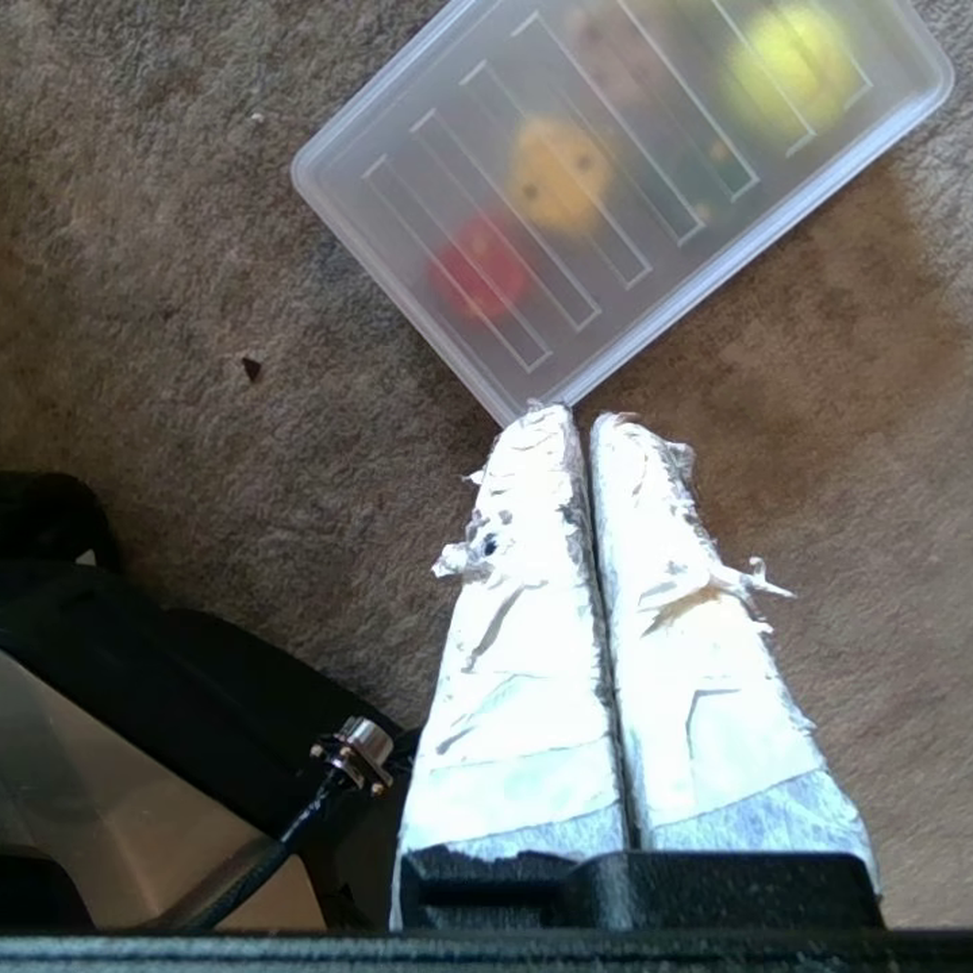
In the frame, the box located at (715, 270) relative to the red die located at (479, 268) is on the right.
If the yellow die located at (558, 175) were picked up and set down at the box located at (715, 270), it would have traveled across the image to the right.
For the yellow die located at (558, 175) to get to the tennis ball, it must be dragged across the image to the right.
